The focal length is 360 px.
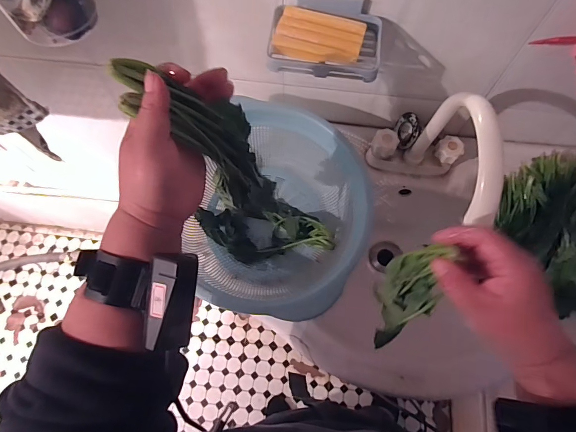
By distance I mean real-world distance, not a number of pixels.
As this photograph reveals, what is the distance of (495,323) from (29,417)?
0.331 m

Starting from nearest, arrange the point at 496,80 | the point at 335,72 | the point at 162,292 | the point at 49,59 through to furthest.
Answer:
the point at 162,292
the point at 335,72
the point at 496,80
the point at 49,59

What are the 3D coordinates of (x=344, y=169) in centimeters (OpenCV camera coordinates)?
(8.2, -6.7, 51.6)

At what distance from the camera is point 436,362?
0.498 meters

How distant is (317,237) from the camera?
54.5 cm

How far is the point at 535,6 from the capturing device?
399mm

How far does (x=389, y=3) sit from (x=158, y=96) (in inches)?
12.38

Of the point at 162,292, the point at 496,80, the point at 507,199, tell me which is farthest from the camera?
the point at 507,199

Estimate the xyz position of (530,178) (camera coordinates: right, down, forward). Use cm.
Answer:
(37.7, -5.9, 55.5)

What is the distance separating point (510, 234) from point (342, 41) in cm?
39.6

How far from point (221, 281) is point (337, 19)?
37.8 cm

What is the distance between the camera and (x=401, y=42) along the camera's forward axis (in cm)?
46.6

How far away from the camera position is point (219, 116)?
1.035 ft

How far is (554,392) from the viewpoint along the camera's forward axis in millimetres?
254

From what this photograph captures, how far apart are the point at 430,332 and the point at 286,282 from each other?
0.218m

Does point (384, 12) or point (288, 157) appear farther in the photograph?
point (288, 157)

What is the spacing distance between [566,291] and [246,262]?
0.464 m

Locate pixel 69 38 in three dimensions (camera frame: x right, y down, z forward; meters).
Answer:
(-0.237, -0.192, 0.387)

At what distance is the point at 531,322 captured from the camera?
10.35 inches

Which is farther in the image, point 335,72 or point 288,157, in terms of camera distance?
point 288,157

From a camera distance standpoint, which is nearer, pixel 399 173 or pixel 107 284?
pixel 107 284

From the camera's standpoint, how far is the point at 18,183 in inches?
40.72

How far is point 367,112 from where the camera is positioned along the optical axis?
0.585 metres
